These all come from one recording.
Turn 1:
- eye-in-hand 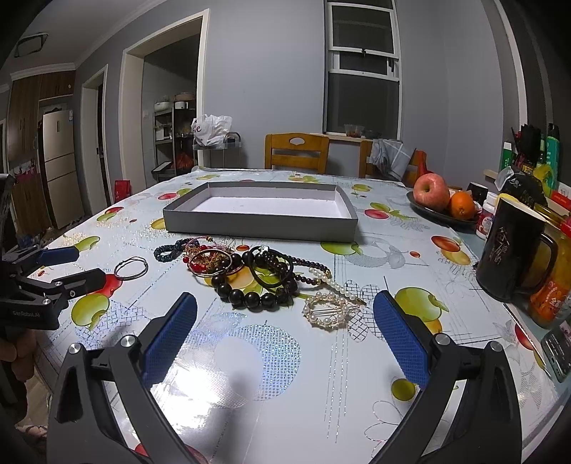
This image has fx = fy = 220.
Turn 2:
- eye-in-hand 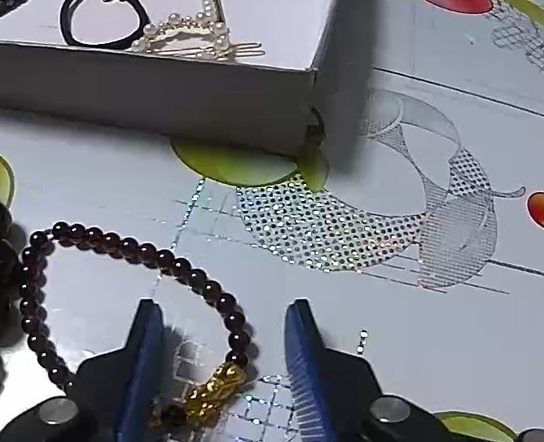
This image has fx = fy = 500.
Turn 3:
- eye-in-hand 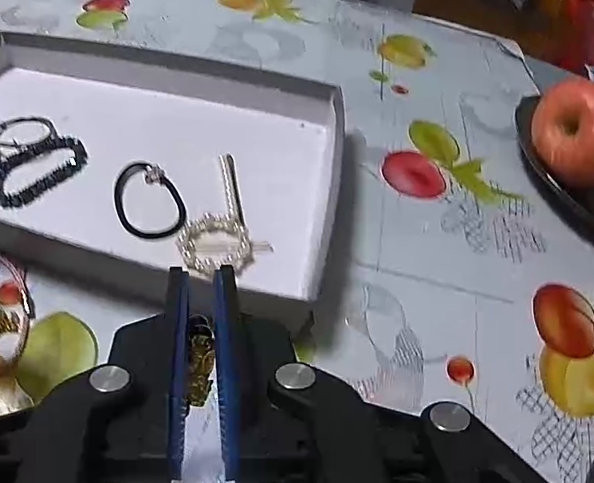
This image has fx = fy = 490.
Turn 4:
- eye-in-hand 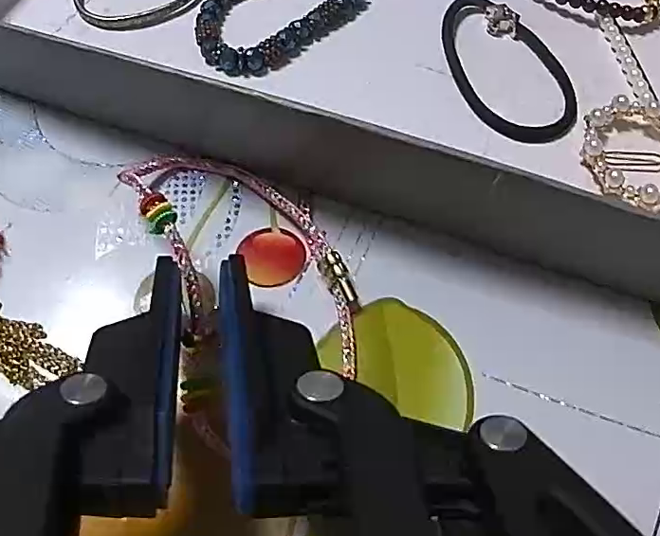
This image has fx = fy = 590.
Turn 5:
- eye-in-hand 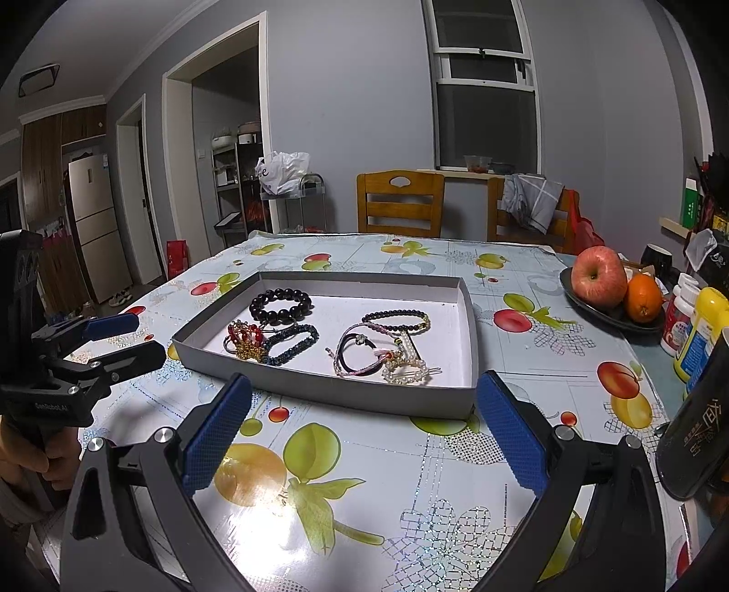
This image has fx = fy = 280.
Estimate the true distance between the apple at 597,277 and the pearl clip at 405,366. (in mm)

I'd say 280 mm.

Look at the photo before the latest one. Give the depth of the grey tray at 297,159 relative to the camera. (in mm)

Approximately 140 mm.

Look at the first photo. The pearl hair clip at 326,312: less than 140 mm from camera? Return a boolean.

False

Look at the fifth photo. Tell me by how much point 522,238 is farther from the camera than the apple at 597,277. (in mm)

Roughly 767 mm.

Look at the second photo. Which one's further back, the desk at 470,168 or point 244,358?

The desk at 470,168, I'd say.

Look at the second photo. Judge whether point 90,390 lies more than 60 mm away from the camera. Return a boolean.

True

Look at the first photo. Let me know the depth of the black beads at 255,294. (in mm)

Close to 188 mm.

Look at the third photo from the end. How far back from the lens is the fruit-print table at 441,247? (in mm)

Depth: 314 mm.

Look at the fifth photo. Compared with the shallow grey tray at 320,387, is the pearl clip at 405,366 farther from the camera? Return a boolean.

True

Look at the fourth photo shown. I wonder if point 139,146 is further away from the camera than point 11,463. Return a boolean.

True

